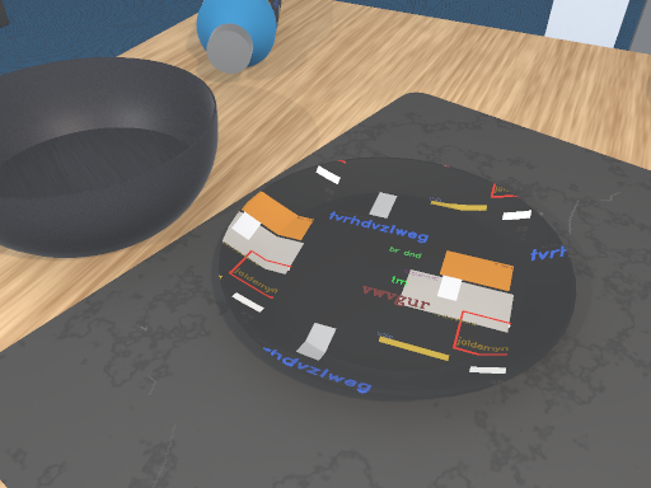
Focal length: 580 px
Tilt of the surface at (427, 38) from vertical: 90 degrees
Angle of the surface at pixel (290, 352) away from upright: 60 degrees
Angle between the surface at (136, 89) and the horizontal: 79 degrees
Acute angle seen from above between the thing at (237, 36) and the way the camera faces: 0 degrees
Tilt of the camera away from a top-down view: 49 degrees
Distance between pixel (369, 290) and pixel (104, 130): 20 cm
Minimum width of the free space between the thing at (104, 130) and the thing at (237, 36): 6 cm
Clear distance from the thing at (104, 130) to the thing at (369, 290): 2 cm
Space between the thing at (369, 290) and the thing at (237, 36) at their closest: 13 cm
